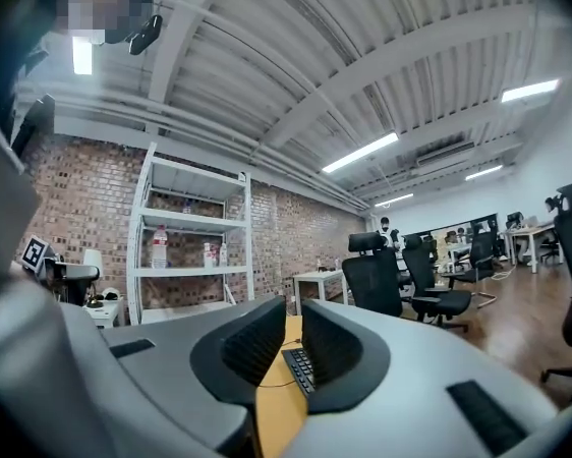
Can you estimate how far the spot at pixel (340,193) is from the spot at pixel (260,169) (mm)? 2081
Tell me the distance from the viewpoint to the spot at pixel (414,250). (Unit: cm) 131.8
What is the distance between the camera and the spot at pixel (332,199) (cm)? 383.3
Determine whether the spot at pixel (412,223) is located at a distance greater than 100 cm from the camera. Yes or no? yes
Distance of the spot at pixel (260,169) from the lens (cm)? 246.4
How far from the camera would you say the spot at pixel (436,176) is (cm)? 273.6
